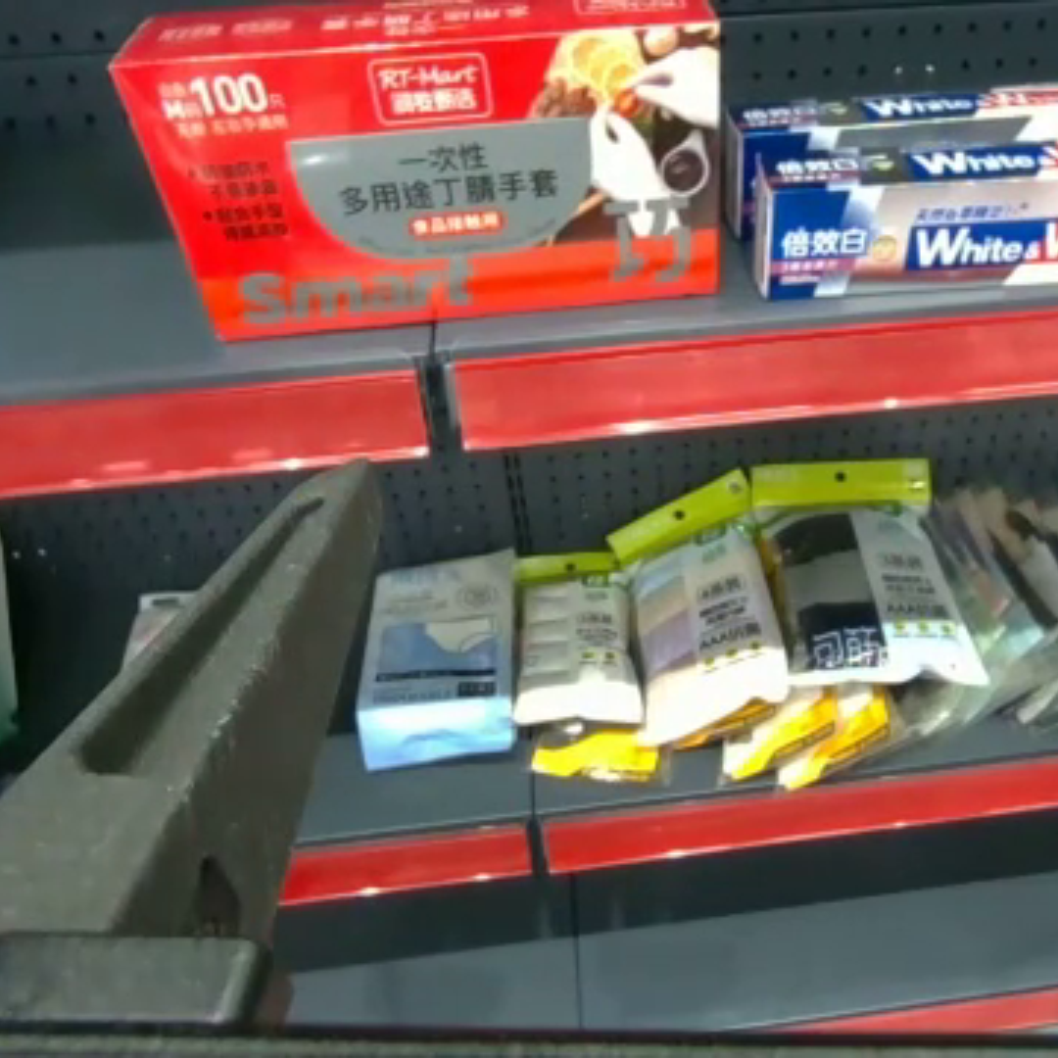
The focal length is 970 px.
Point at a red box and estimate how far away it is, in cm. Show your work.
Location: (433, 160)
Edges: (156, 180), (715, 140)
Apparent size = sqrt((715 - 156)^2 + (180 - 140)^2) = 560 px
Real size ≈ 22.8 cm
Depth = focal length * real size / apparent size = 970 * 22.8 / 560 = 39.5 cm
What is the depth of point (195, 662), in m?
0.10
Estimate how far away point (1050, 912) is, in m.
1.02
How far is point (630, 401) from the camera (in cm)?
43.6
